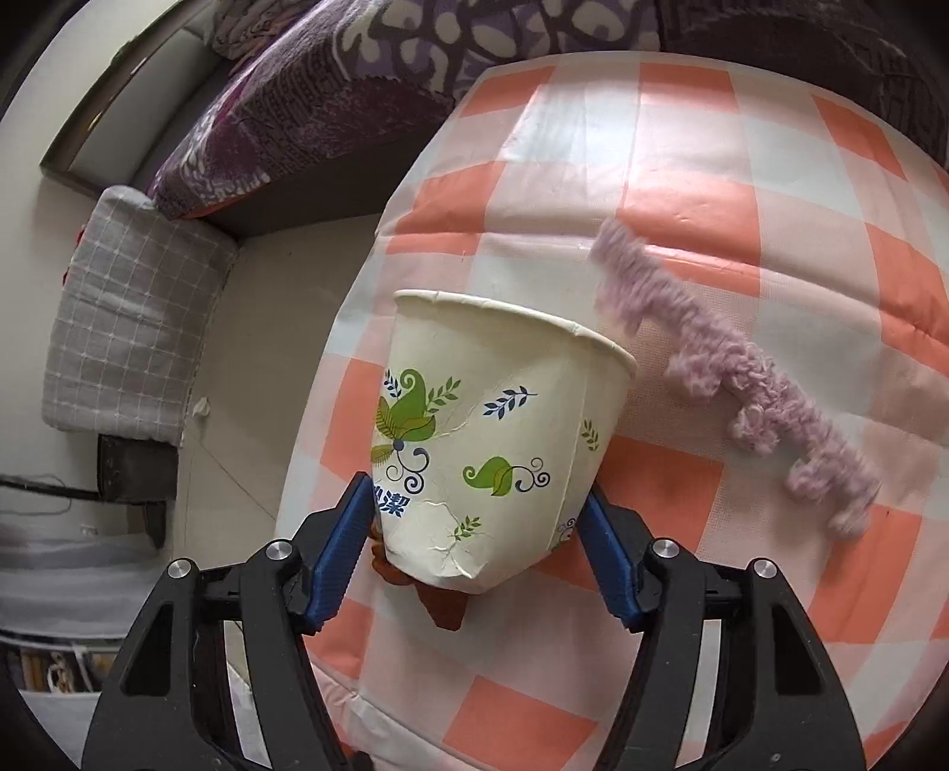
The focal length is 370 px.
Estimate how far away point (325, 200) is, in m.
0.56
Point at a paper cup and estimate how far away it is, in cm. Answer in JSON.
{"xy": [502, 402], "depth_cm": 8.6}
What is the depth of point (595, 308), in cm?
11.7
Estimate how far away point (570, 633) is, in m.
0.11
